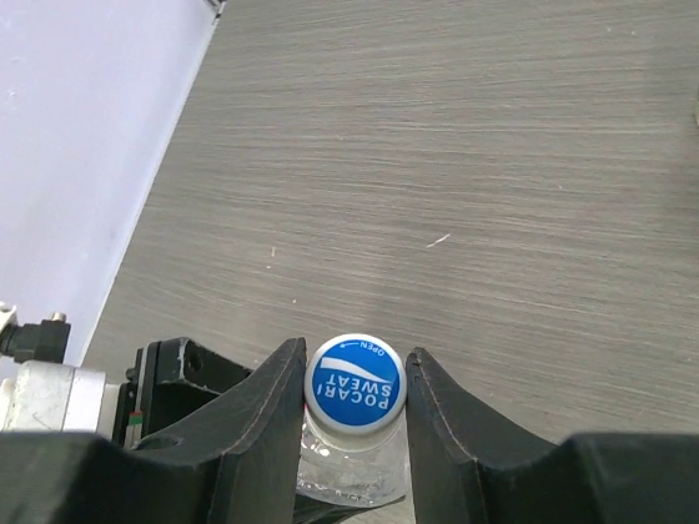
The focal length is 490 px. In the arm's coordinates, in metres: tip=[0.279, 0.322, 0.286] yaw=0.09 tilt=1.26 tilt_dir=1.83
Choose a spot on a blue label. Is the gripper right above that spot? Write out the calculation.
Blue label: pixel (355, 381)
Spot straight below the gripper: (354, 357)
Error right in the picture ≈ 0.008 m
Error up in the picture ≈ -0.010 m
Picture right, in the arm's axes = (cos(yaw), sin(yaw)) = (cos(0.09), sin(0.09)) = (0.996, 0.090)
Picture up, in the arm's axes = (-sin(yaw), cos(yaw)) = (-0.090, 0.996)
Move = error right * picture right + error up * picture up = 0.008 * (0.996, 0.090) + (-0.010) * (-0.090, 0.996) = (0.009, -0.009) m
Target = tip + move = (0.279, 0.322) + (0.009, -0.009) = (0.288, 0.313) m
Distance to move = sqrt(0.009^2 + (-0.009)^2) = 0.013 m
Lined up (within 0.02 m)? 0.013 < 0.02, so yes
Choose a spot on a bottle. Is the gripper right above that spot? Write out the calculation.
Bottle: pixel (355, 449)
Spot straight below the gripper: (354, 357)
Error right in the picture ≈ 0.003 m
Error up in the picture ≈ -0.027 m
Picture right, in the arm's axes = (cos(yaw), sin(yaw)) = (cos(0.09), sin(0.09)) = (0.996, 0.090)
Picture up, in the arm's axes = (-sin(yaw), cos(yaw)) = (-0.090, 0.996)
Move = error right * picture right + error up * picture up = 0.003 * (0.996, 0.090) + (-0.027) * (-0.090, 0.996) = (0.005, -0.027) m
Target = tip + move = (0.279, 0.322) + (0.005, -0.027) = (0.284, 0.295) m
Distance to move = sqrt(0.005^2 + (-0.027)^2) = 0.027 m
Lined up (within 0.02 m)? 0.027 >= 0.02, so no
